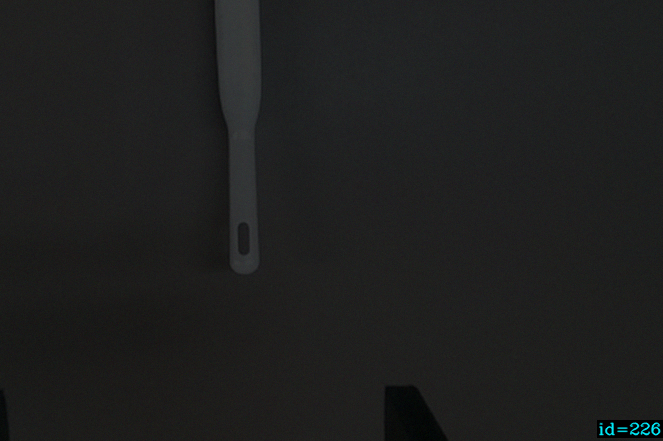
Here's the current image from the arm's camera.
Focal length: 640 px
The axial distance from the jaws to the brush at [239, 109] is 412 millimeters.
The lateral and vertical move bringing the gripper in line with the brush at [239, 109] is 15 millimeters right and 62 millimeters up.
